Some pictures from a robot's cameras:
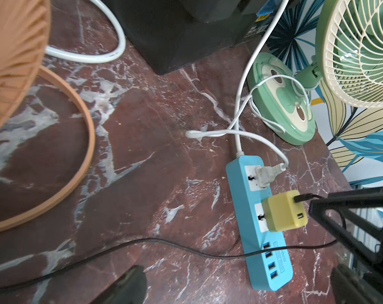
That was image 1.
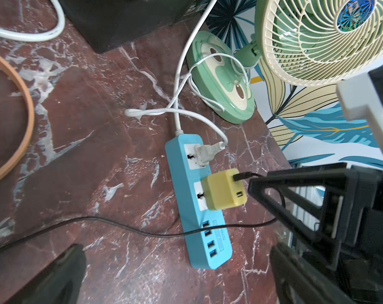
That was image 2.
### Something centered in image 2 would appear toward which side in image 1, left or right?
right

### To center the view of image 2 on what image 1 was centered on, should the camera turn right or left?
left

